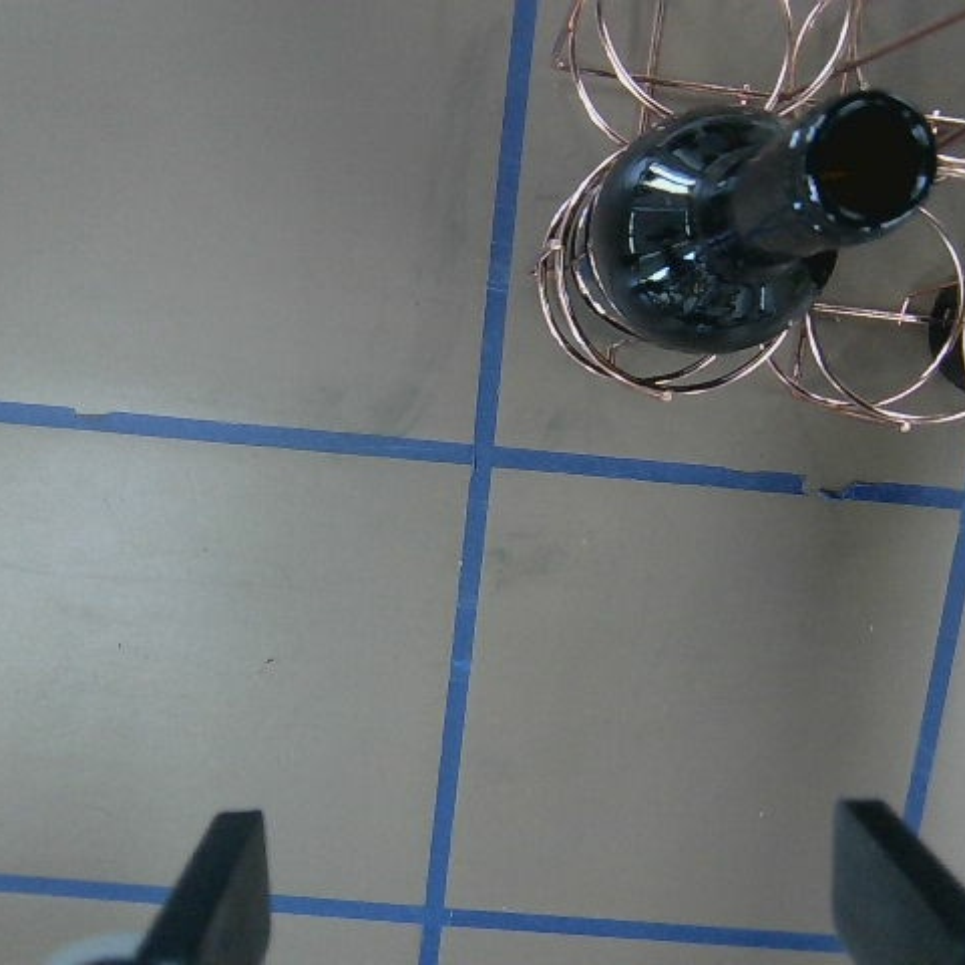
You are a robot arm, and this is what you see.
### Find the offset of the bottle at <726, 210> from the fingertip point, expressed in the gripper frame.
1) 5 cm to the left / 12 cm up / 8 cm forward
2) 5 cm to the left / 12 cm down / 8 cm forward
3) 5 cm to the right / 12 cm up / 8 cm forward
4) 5 cm to the right / 12 cm down / 8 cm forward
3)

